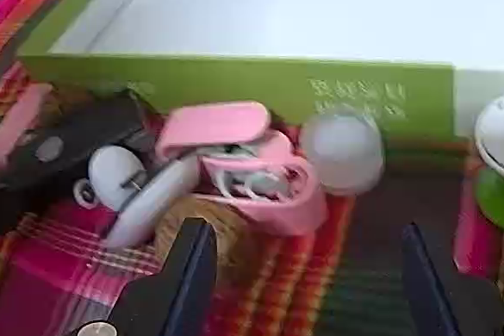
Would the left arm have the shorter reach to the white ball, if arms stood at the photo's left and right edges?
No
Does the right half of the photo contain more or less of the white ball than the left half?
More
